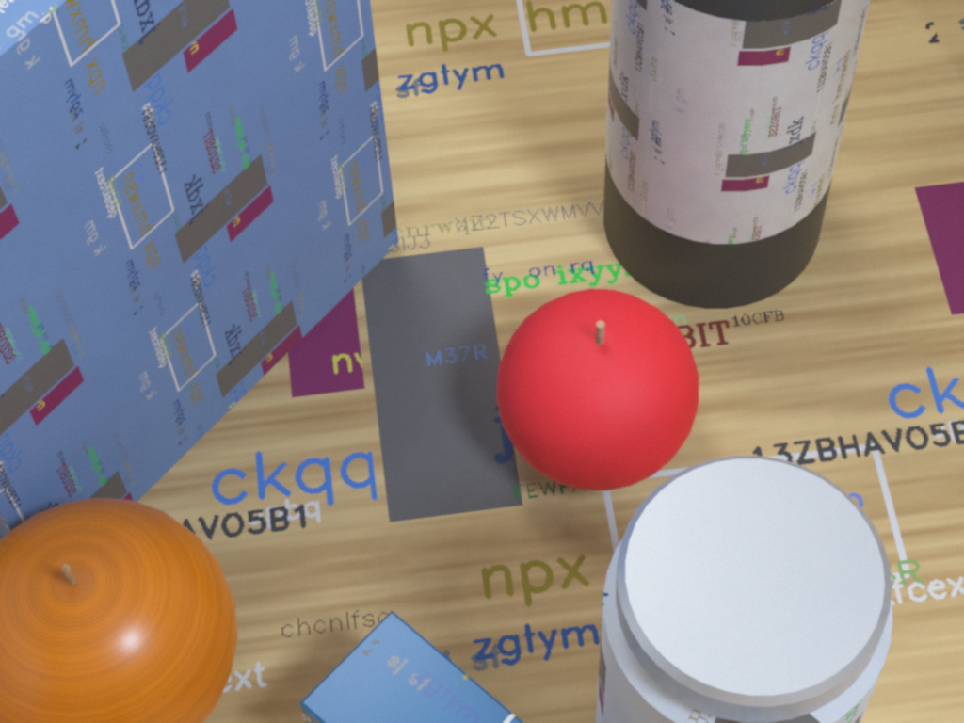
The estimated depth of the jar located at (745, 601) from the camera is 0.47 m.
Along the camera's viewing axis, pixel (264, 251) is 0.61 m out.
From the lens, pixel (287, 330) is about 0.66 m away.
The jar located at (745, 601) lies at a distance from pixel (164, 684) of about 0.17 m.
